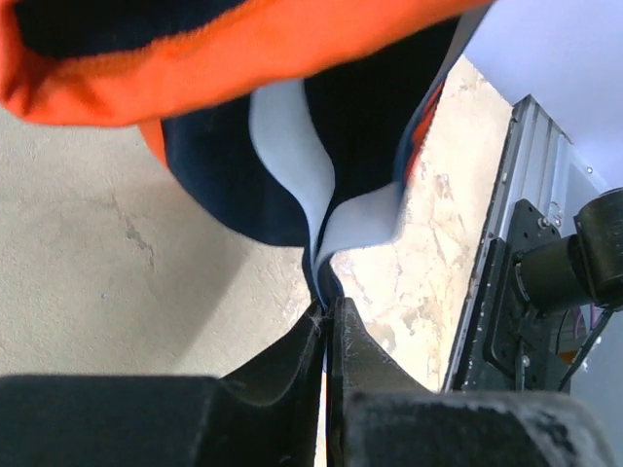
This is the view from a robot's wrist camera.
* **which farther the spot at (x=553, y=323) or the spot at (x=136, y=267):** The spot at (x=553, y=323)
* **Distance (the spot at (x=567, y=136), the spot at (x=553, y=323)):** 12.4 inches
* **the spot at (x=361, y=352) distance from lens:** 3.7 inches
* **depth at the spot at (x=567, y=136):** 22.0 inches
* **distance camera to the spot at (x=436, y=324):** 12.9 inches
